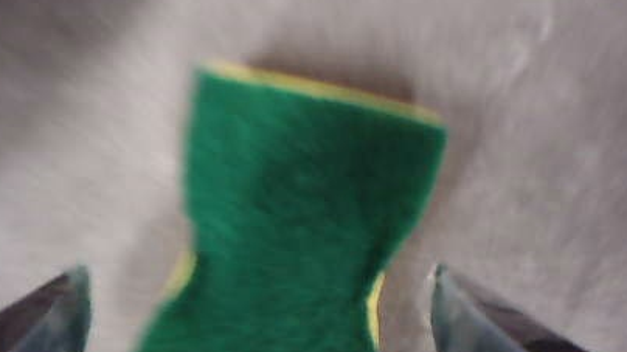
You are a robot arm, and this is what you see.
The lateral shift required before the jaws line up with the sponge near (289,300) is 7 mm right.
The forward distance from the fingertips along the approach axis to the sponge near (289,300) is 35 mm.
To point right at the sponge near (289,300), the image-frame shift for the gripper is down.
